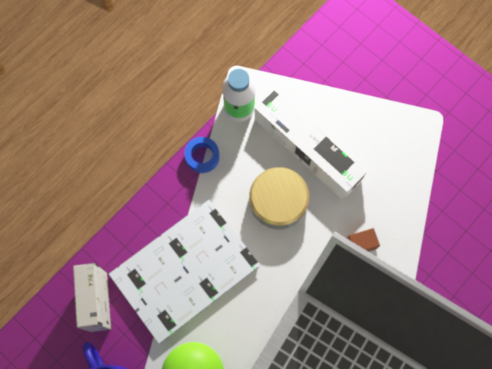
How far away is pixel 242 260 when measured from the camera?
0.918m

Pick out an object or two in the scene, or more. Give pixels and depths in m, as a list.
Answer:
- bottle (239, 95): 0.915 m

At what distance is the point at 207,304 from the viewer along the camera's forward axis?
2.956 feet

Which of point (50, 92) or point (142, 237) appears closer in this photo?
point (142, 237)

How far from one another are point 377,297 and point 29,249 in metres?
1.273

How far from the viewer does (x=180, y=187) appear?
0.962 m

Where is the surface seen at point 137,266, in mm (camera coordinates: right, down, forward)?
(-152, 114, 916)

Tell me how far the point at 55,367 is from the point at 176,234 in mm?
241

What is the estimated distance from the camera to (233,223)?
94.6cm

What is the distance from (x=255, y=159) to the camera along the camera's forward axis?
97.4 cm

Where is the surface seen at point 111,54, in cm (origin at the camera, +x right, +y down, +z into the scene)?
(-40.9, -39.5, 198.9)

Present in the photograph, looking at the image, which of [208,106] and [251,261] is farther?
[208,106]

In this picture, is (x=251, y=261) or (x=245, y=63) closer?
(x=251, y=261)

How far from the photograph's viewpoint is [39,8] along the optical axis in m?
2.033

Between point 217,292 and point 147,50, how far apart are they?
1.249m

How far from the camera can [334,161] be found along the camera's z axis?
92.8 centimetres

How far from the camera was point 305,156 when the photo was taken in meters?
0.938

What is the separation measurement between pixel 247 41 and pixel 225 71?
12.3 centimetres
